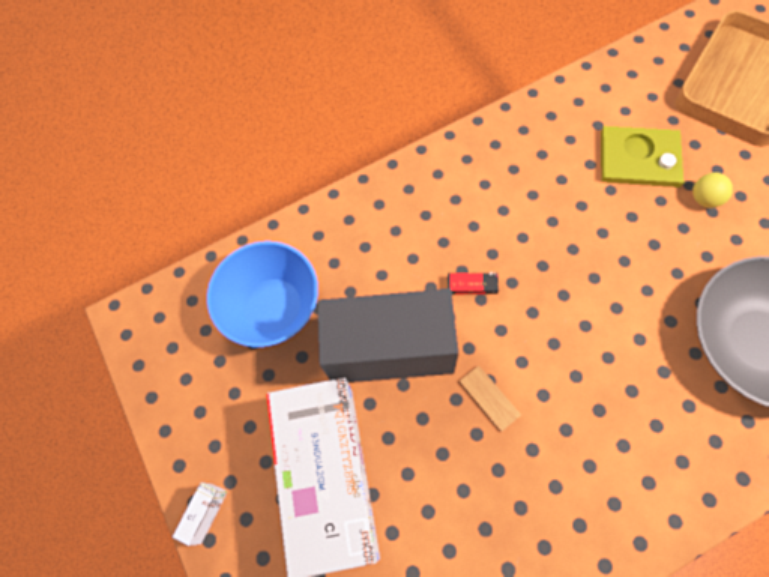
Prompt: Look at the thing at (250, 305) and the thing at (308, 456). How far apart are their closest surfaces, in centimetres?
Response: 5.4

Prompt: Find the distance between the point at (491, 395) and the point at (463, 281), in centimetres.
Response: 12.9

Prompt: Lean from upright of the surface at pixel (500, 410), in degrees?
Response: 90

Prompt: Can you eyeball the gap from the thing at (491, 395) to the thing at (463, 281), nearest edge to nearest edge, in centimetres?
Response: 8.2

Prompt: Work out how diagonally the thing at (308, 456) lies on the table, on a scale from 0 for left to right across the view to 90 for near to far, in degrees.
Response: 79

